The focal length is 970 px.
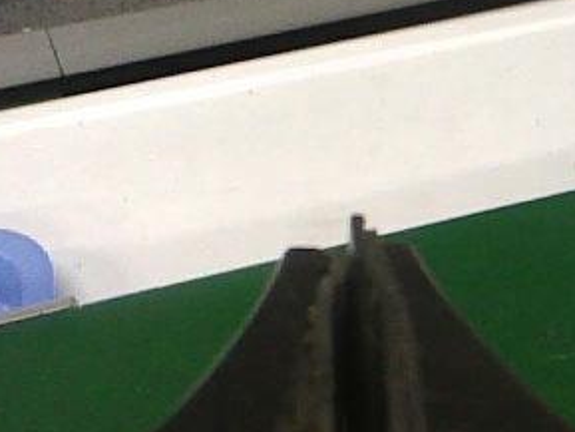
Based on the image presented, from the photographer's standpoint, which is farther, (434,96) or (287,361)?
(434,96)

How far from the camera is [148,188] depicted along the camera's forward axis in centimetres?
52.2

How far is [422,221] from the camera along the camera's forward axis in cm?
49.5

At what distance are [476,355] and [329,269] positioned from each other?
27mm

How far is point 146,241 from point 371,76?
16.0 centimetres

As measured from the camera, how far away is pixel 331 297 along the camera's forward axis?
0.11m

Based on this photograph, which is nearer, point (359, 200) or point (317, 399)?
point (317, 399)

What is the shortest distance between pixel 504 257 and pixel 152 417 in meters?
0.15

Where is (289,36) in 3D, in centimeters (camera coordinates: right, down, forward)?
(0.1, -10.8, 58.4)

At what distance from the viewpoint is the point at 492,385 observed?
0.272ft

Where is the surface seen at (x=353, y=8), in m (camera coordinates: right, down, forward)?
(0.039, -0.124, 0.576)

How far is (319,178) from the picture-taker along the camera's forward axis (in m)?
0.52

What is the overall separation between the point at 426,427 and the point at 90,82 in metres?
0.53

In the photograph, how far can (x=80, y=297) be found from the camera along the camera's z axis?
0.48m

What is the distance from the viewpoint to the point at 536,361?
1.226 ft

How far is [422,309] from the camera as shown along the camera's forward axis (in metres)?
0.10

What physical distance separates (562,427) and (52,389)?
330mm

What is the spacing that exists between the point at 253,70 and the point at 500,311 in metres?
0.24

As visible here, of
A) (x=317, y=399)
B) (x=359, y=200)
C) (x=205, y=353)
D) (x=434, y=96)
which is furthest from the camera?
(x=434, y=96)

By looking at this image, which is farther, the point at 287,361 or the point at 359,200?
the point at 359,200

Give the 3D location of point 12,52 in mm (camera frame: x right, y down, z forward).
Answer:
(-152, -91, 544)

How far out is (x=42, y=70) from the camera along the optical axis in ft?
1.84

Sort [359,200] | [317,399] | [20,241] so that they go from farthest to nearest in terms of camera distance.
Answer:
1. [359,200]
2. [20,241]
3. [317,399]
